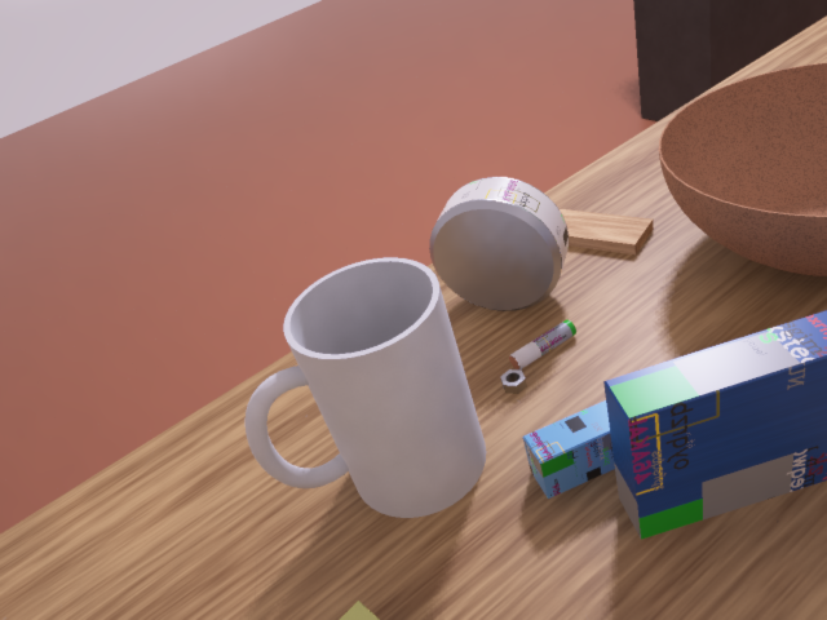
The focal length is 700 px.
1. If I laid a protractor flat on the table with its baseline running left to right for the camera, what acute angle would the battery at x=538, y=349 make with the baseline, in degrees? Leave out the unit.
31
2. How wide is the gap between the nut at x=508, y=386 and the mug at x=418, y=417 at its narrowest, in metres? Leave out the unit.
0.028
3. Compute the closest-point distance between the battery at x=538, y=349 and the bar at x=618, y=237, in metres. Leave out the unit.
0.086
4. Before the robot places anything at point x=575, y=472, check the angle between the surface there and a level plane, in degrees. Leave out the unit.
90
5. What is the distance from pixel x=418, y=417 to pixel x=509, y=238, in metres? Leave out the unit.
0.152
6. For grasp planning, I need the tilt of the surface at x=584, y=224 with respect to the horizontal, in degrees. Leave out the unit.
0
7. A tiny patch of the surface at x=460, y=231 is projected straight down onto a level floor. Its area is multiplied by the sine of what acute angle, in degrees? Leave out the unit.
0
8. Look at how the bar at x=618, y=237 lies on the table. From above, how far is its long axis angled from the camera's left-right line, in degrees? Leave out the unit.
36
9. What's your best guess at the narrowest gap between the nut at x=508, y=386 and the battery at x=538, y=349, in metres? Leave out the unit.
0.004
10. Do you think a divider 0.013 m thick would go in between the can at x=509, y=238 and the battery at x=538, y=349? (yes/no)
Yes.
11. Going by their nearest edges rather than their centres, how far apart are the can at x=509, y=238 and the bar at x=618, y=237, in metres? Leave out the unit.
0.044
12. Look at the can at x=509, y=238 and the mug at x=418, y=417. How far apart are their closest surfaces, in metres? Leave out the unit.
0.088
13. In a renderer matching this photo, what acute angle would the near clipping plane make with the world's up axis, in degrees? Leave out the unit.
35
